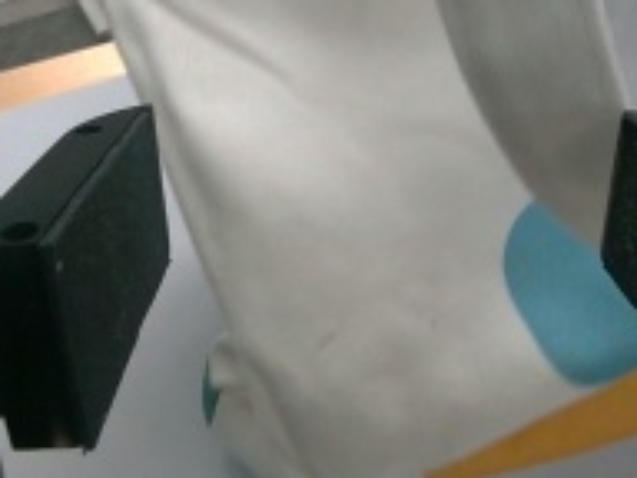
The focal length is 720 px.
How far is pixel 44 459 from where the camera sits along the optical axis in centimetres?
28.0

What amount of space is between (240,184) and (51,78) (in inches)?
13.16

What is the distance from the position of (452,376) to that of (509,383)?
0.56 inches

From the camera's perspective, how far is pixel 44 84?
445 millimetres

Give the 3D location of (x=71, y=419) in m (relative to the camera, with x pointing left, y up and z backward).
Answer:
(0.028, -0.020, -0.084)

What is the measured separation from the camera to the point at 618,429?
249 mm

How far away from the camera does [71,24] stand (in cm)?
157.4

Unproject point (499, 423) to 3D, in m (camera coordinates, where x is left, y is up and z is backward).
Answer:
(-0.046, -0.046, -0.185)

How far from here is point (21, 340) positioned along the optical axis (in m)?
0.08

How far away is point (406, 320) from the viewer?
7.23 inches

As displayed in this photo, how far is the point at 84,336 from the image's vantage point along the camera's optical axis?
8.4 centimetres

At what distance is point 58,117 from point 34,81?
6.1 cm

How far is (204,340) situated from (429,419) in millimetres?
152

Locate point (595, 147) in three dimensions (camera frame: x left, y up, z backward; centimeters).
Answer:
(-5.0, 1.7, -12.9)

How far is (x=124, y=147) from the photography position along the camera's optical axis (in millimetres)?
98

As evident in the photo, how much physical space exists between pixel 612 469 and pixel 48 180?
0.26 meters

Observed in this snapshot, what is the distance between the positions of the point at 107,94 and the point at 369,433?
0.30 m

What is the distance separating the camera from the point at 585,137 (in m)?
0.13
